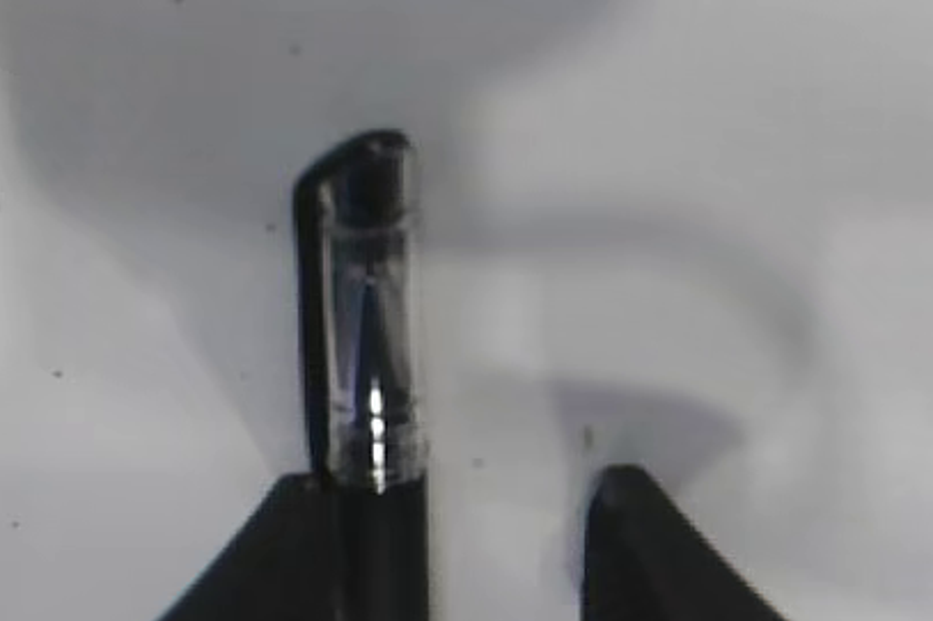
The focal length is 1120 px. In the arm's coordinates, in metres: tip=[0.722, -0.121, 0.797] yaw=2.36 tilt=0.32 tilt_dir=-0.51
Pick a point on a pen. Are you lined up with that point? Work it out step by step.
Pen: at (367, 452)
Going straight down, the gripper lands at: (454, 502)
Gap right in the picture ≈ -0.006 m
Gap up in the picture ≈ 0.012 m
Picture right, in the arm's axes = (cos(yaw), sin(yaw)) = (cos(2.36), sin(2.36)) = (-0.710, 0.704)
Picture up, in the arm's axes = (-sin(yaw), cos(yaw)) = (-0.704, -0.710)
Move = gap right · picture right + gap up · picture up = -0.006 · (-0.710, 0.704) + 0.012 · (-0.704, -0.710) = (-0.004, -0.013) m
Goal = tip + move = (0.722, -0.121) + (-0.004, -0.013) = (0.718, -0.134) m
Length of the move = √((-0.004)² + (-0.013)²) = 0.014 m
Lined up (within 0.02 m)? 0.014 < 0.02, so yes
